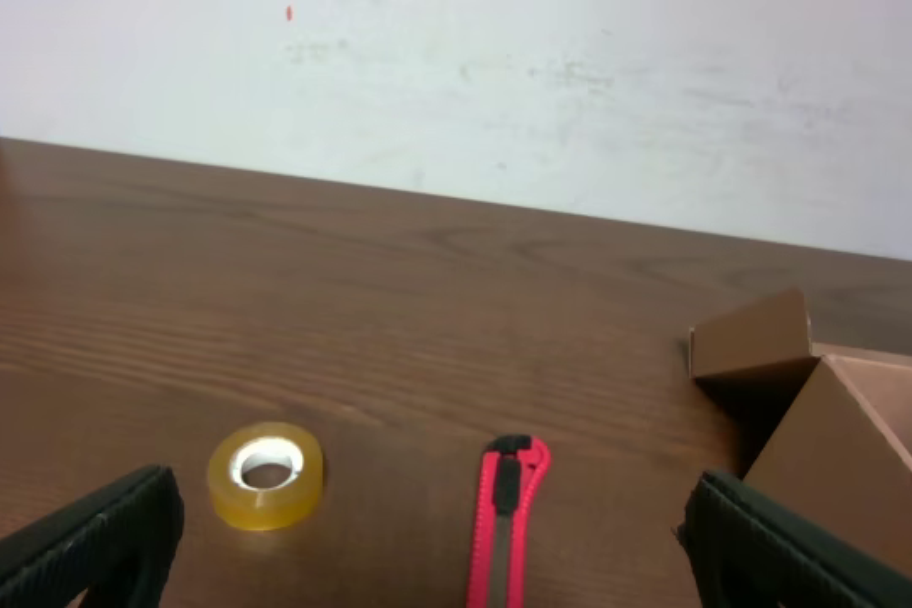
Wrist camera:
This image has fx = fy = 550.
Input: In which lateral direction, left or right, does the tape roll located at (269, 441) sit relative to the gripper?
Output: Hmm, left.
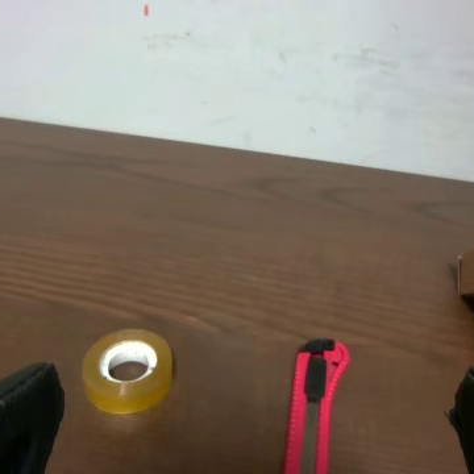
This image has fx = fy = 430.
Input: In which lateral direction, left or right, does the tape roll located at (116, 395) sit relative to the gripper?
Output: Hmm, left.
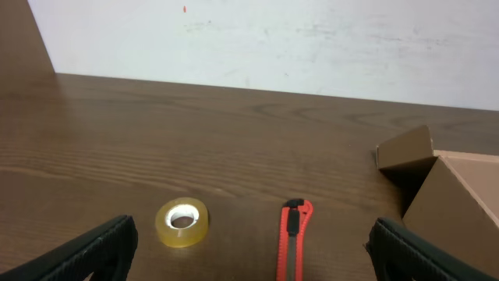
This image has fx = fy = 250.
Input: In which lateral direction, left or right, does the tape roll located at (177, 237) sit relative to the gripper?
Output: Hmm, left.
